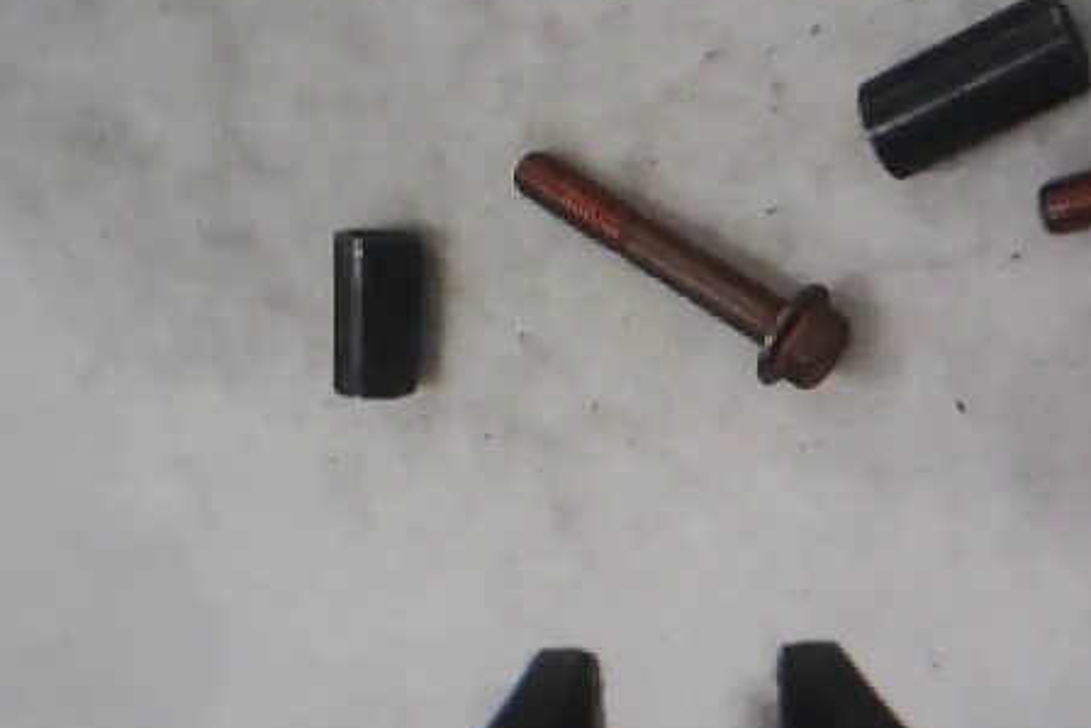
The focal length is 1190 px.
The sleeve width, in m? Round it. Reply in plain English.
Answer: roughly 0.02 metres
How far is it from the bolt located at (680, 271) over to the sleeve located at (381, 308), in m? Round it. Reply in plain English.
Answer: Estimated: 0.07 metres.
